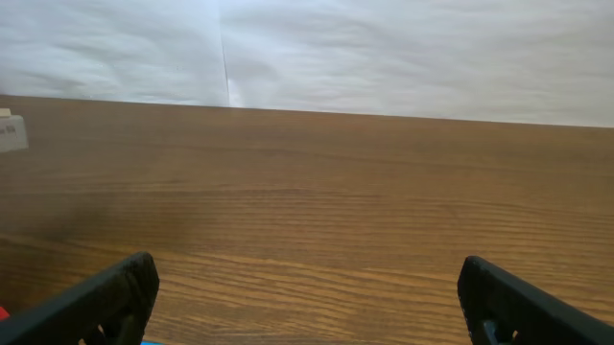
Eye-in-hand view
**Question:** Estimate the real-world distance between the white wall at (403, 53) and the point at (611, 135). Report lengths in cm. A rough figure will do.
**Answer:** 41 centimetres

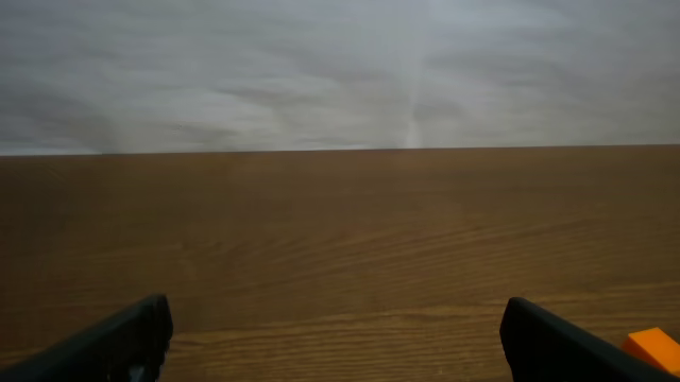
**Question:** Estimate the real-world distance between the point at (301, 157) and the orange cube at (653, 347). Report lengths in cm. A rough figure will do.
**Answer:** 51 centimetres

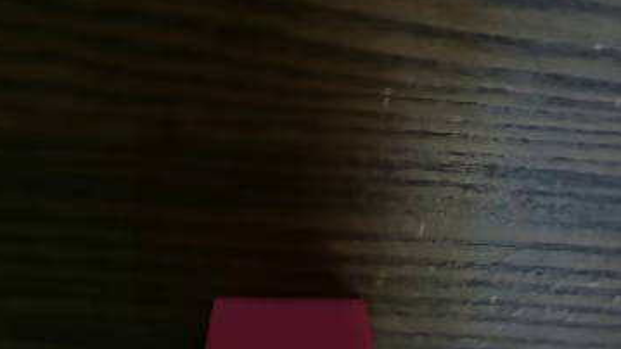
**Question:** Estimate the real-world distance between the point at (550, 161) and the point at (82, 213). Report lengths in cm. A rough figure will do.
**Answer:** 7 centimetres

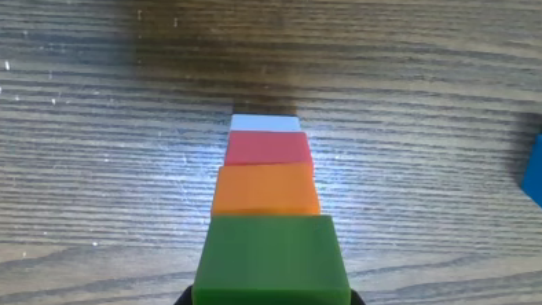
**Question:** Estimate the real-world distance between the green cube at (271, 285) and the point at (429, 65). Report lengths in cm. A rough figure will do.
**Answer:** 12 centimetres

